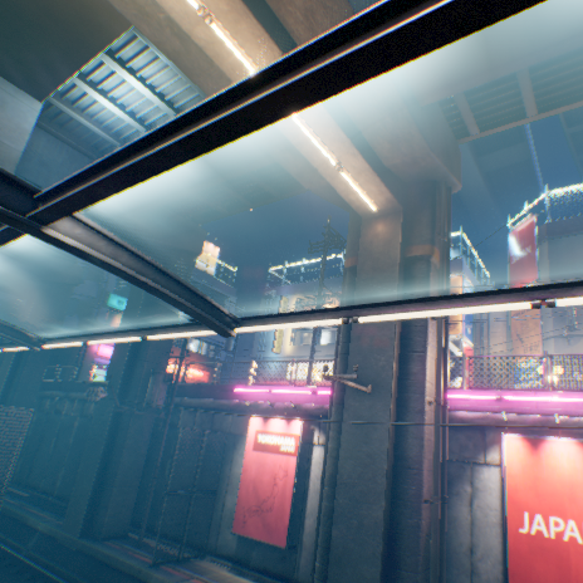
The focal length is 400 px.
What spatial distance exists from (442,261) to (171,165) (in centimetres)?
1068

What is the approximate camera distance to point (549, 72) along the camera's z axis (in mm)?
11319

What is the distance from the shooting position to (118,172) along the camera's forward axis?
3539 millimetres

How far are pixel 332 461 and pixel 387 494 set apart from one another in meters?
2.06

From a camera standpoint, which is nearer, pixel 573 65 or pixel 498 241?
pixel 573 65

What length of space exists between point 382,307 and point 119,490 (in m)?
17.8

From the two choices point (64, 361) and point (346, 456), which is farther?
point (64, 361)

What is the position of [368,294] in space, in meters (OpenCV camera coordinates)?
(2.51, 0.13, 12.67)

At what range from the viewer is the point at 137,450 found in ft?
62.2

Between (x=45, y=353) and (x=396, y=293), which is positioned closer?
(x=396, y=293)

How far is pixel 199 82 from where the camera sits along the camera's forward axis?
1063 cm

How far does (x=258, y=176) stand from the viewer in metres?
17.9

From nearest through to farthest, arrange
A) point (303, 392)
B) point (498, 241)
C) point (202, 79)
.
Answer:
point (202, 79) → point (303, 392) → point (498, 241)

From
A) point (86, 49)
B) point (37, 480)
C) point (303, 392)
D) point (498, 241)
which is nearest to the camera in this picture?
point (86, 49)

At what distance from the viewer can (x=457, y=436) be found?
11863 millimetres

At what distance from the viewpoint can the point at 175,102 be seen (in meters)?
14.8

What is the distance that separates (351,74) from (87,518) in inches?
826

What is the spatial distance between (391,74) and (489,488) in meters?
11.4

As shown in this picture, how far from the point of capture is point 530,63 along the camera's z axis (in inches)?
368

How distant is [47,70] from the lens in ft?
40.5

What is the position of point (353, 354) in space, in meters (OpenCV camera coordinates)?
(1.96, 1.99, 12.20)

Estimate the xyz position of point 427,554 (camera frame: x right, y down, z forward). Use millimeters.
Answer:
(3589, 6916, 9891)

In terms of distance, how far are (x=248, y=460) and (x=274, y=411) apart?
213cm
